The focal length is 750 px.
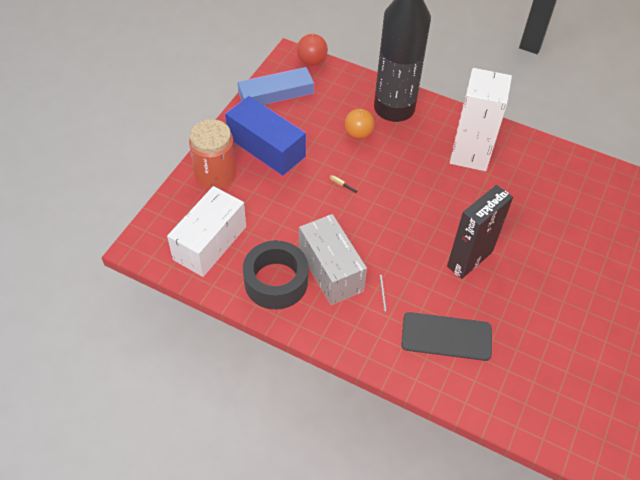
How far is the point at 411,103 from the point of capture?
60.36 inches

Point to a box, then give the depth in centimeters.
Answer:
(479,231), 123.0 centimeters

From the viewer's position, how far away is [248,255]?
1304 mm

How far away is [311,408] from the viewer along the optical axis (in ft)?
7.110

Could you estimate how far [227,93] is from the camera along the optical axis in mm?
2900

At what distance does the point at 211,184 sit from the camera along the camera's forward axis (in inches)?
56.25

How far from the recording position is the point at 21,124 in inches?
109.52

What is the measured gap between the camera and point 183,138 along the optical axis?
276.0cm

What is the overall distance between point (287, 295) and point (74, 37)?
222.9 centimetres

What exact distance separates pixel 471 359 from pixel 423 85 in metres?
1.885

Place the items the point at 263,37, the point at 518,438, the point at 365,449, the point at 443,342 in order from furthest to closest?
the point at 263,37, the point at 365,449, the point at 443,342, the point at 518,438

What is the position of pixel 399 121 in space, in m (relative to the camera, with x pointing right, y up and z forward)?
(0.165, 0.246, 1.562)

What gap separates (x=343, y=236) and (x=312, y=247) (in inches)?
2.30

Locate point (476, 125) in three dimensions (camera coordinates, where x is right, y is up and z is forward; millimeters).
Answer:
(291, 213, 1399)

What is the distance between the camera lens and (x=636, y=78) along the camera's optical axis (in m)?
3.001

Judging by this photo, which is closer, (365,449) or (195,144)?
(195,144)

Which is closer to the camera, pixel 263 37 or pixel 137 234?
pixel 137 234

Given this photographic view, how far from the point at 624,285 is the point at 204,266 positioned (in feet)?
2.445
